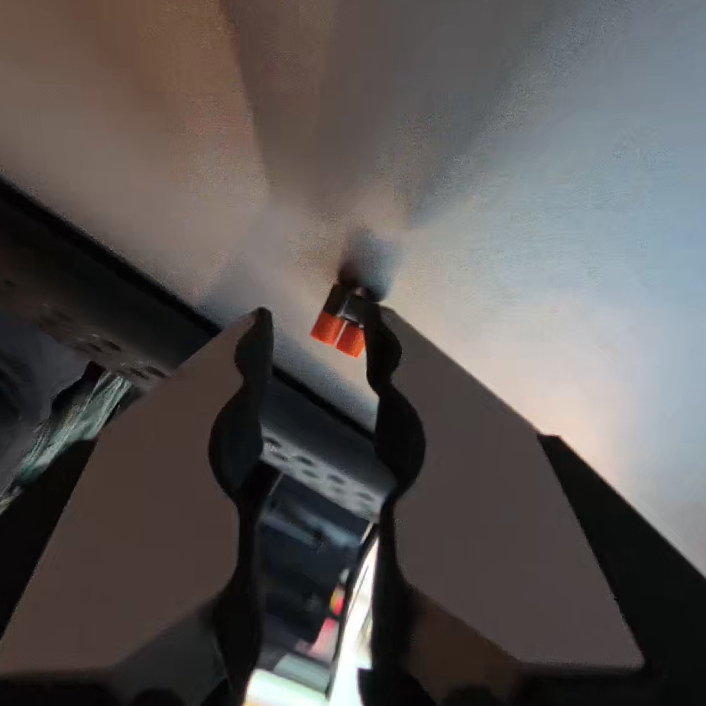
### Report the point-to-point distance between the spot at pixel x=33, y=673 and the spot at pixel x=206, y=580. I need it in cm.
2.0 centimeters

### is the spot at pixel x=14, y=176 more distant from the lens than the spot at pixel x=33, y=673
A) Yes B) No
A

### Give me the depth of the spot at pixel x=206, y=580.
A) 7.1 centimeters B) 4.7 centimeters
A

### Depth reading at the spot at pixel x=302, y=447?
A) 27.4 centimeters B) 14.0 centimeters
A

